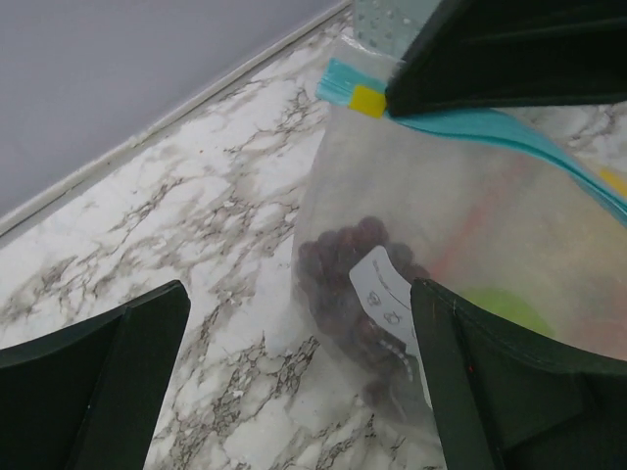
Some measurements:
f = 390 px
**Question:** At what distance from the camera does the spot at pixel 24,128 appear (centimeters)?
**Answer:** Roughly 40.5 cm.

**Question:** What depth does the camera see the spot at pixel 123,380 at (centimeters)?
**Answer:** Roughly 9.8 cm.

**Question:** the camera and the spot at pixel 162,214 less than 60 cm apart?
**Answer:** Yes.

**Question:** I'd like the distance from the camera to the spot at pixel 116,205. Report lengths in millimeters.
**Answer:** Roughly 441 mm.

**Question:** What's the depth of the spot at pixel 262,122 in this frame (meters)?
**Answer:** Roughly 0.502 m.

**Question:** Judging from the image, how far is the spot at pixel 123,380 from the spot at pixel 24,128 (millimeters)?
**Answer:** Roughly 432 mm.

